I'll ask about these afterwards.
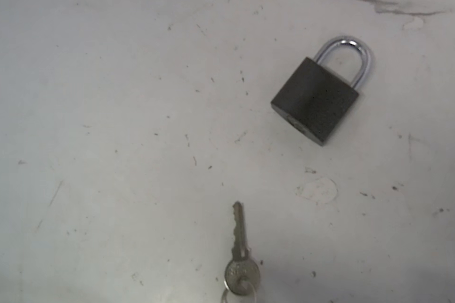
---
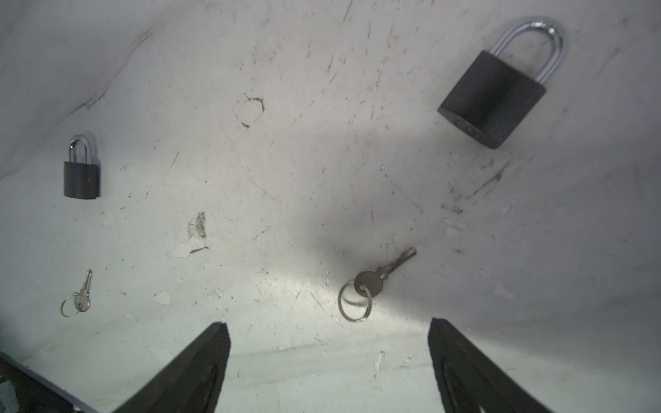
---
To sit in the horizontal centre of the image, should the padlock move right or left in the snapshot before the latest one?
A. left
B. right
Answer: A
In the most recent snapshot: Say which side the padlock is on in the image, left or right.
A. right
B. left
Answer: A
